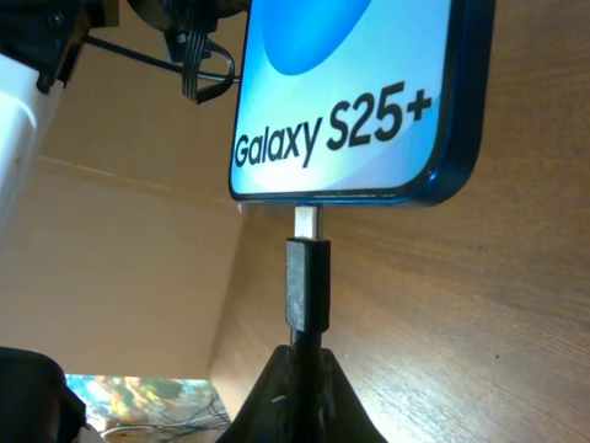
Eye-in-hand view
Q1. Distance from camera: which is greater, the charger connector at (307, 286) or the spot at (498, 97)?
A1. The spot at (498, 97), I'd say.

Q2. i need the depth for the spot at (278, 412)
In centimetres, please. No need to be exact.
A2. Its depth is about 6 centimetres.

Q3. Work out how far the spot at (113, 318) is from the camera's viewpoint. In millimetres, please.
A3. It's 840 millimetres away.

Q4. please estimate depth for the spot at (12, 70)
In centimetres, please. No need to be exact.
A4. Looks like 18 centimetres.

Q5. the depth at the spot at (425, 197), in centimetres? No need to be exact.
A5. 6 centimetres, roughly.

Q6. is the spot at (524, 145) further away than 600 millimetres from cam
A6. No.

